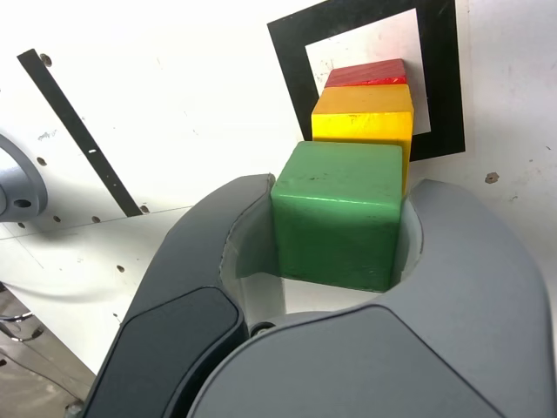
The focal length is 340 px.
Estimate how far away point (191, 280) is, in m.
0.08
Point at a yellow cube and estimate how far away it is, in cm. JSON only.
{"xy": [362, 122], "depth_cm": 13.3}
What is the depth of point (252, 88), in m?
0.22
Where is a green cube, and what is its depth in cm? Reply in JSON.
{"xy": [339, 213], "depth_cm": 10.4}
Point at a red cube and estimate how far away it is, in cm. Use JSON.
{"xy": [365, 74], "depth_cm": 17.7}
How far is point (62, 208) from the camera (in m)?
0.34
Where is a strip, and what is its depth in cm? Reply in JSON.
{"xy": [77, 131], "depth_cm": 27.8}
